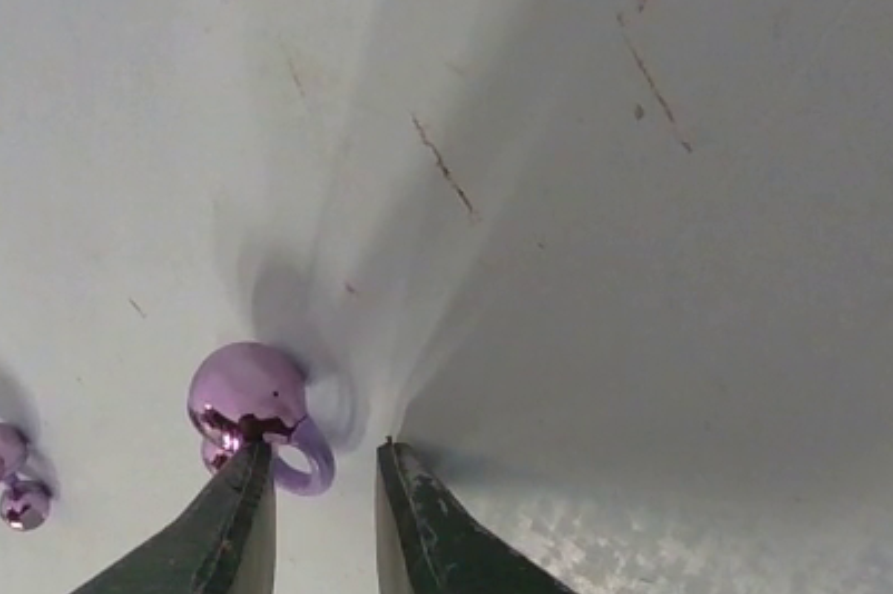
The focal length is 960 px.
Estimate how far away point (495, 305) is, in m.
0.123
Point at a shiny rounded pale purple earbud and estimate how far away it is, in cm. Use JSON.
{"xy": [248, 406], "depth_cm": 14.6}
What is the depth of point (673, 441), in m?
0.114
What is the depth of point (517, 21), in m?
0.102
